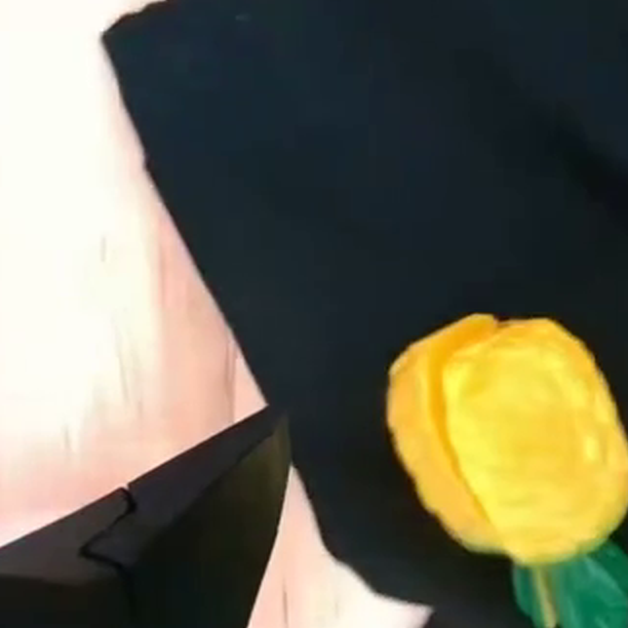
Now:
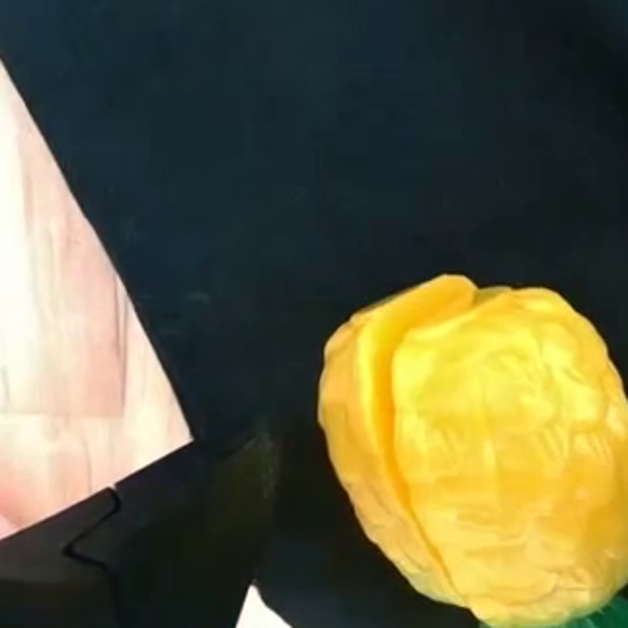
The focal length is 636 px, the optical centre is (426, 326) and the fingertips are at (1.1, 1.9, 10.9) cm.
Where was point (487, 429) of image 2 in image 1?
[512, 417]
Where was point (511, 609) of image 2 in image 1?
[536, 545]
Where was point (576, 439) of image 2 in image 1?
[574, 422]
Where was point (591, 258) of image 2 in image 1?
[582, 297]
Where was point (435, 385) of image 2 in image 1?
[472, 387]
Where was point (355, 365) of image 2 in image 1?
[416, 378]
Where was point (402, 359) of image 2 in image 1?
[448, 372]
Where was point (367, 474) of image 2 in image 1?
[425, 451]
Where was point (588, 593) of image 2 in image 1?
[589, 533]
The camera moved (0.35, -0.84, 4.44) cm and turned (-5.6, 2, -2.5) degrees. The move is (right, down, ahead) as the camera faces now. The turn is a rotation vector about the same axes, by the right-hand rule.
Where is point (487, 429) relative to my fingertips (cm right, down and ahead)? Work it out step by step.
Match in image 1: (512, 417)
Lens distortion: small
With the camera's turn undone = (512, 417) rotated by (5.6, -2, 2.5) degrees = (486, 357)
Parallax in y = 357 − 429 = -72 px
Pixels from centre = 357 − 326 = 31 px
Depth = (focal length × move down − pixels from centre × move ahead) / parallax = (636 × (-0.84) − 31 × 4.44) / (-72) = (-534.24 − 137.64) / (-72) = -671.88 / (-72) = 9.3 cm
Right of the camera = (x − centre x) × depth / focal length = (487 − 426) × 9.3 / 636 = 0.9 cm
Down from the camera = (y − centre y) × depth / focal length = (429 − 326) × 9.3 / 636 = 1.5 cm
Offset = (right, down, depth) − fingertips = (0.9, 1.5, 9.3) − (1.1, 1.9, 10.9) = (-0.2, -0.4, -1.6) cm
Is that point where the fingertips would close? yes
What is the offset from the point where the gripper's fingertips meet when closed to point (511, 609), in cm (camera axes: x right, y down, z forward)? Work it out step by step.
Match in image 1: (536, 545)
Lens distortion: small
With the camera's turn undone = (536, 545) rotated by (5.6, -2, 2.5) degrees = (502, 481)
Parallax in y = 481 − 609 = -128 px
Pixels from centre = 481 − 326 = 155 px
Depth = (focal length × move down − pixels from centre × move ahead) / parallax = (636 × (-0.84) − 155 × 4.44) / (-128) = (-534.24 − 688.2) / (-128) = -1222.44 / (-128) = 9.6 cm
Right of the camera = (x − centre x) × depth / focal length = (511 − 426) × 9.6 / 636 = 1.3 cm
Down from the camera = (y − centre y) × depth / focal length = (609 − 326) × 9.6 / 636 = 4.3 cm
Offset = (right, down, depth) − fingertips = (1.3, 4.3, 9.6) − (1.1, 1.9, 10.9) = (0.2, 2.4, -1.3) cm
Is that point where the fingertips would close? maybe
